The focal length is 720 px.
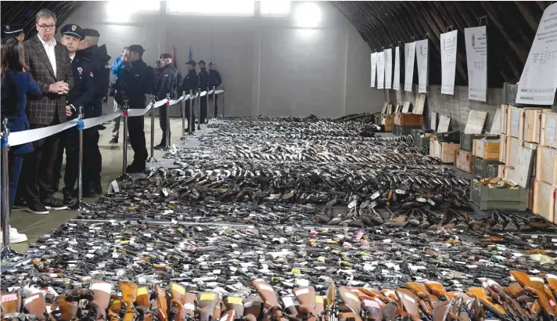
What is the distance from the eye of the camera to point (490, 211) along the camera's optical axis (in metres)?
7.39

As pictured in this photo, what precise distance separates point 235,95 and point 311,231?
18373 millimetres

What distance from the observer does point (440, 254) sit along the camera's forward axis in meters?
5.36

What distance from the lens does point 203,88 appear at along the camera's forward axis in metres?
20.8

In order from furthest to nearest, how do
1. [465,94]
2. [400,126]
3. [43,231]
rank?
[400,126] > [465,94] > [43,231]

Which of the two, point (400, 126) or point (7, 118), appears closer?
point (7, 118)

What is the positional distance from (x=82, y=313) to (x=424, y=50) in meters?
12.7

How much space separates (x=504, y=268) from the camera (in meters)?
5.02

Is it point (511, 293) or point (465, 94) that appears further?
point (465, 94)

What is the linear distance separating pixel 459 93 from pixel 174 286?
11144 mm

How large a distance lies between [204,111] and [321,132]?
4.61 meters

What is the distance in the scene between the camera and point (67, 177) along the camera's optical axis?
7305 mm

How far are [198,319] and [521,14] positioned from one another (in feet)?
26.8

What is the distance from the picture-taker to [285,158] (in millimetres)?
11484

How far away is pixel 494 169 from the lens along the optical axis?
8.68 meters

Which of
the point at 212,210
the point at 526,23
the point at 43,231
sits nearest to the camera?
the point at 43,231

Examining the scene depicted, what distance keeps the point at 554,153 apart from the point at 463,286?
9.68 feet

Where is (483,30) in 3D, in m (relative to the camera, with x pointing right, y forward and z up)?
(3.09, 10.89, 1.95)

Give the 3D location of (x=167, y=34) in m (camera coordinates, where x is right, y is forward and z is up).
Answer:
(-3.58, 23.42, 4.06)

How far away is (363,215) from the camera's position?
6.88 metres

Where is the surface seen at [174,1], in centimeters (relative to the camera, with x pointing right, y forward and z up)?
(-337, 2353, 515)

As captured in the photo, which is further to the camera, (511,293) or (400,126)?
(400,126)

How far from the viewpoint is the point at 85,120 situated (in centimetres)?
707
